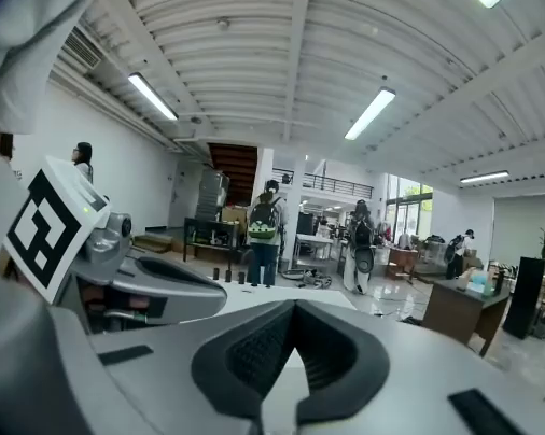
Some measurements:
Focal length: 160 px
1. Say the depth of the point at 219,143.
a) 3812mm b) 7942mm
a) 3812mm
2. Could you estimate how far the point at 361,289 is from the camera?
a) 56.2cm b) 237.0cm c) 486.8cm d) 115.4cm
b) 237.0cm
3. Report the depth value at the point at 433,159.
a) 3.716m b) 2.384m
b) 2.384m
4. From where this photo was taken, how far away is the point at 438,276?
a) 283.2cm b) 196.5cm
a) 283.2cm
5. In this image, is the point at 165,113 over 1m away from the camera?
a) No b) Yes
b) Yes
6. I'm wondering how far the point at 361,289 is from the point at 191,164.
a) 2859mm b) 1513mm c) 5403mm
c) 5403mm
